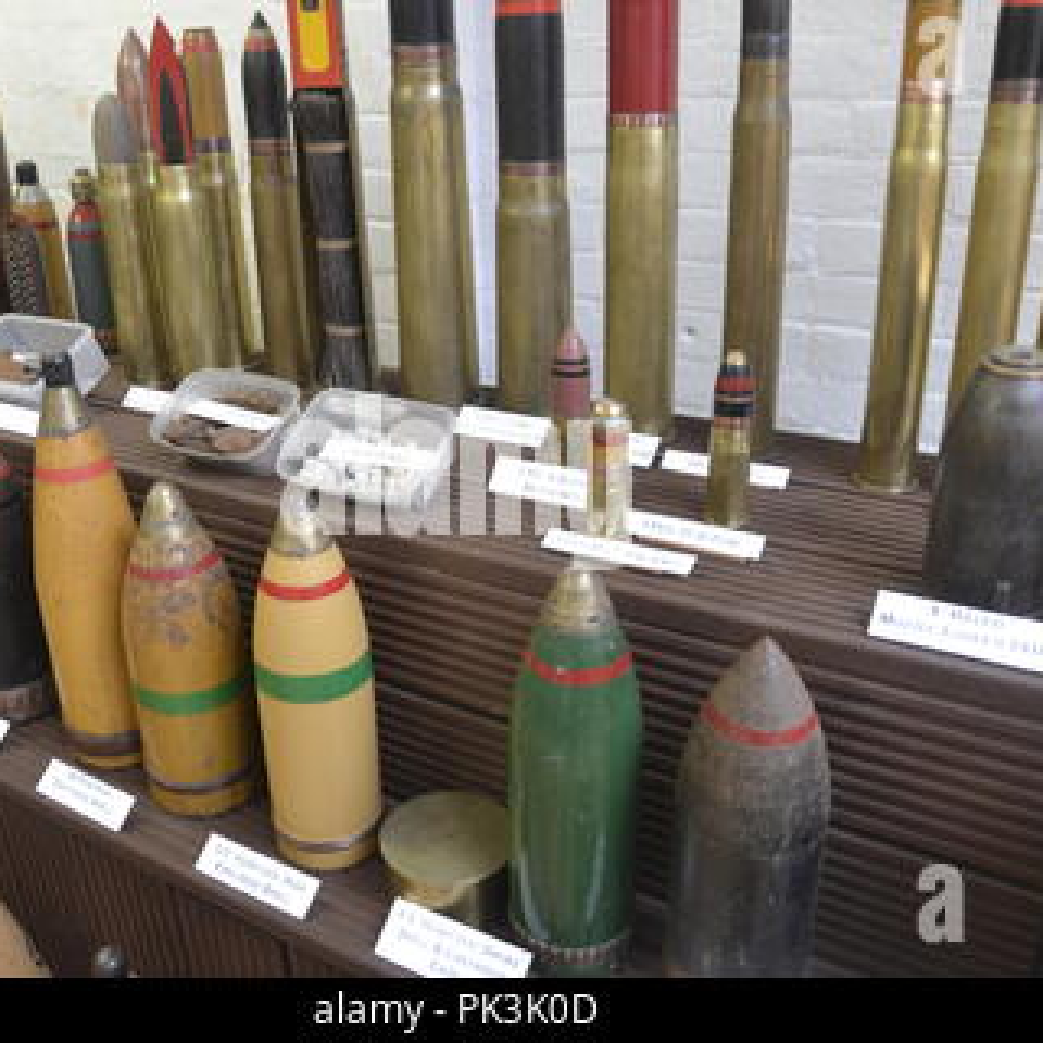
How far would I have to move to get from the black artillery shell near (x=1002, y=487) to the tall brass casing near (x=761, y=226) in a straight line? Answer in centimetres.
It comes to 41.1 cm.
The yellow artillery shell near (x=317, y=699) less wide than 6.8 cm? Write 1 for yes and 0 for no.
0
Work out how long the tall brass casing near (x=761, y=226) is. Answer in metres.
Roughly 0.409 m at its longest.
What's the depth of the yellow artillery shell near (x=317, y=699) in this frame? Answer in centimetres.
Depth: 148.2 cm.
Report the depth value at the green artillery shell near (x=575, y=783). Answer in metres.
Depth: 1.336 m.
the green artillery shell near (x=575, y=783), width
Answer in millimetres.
107 mm
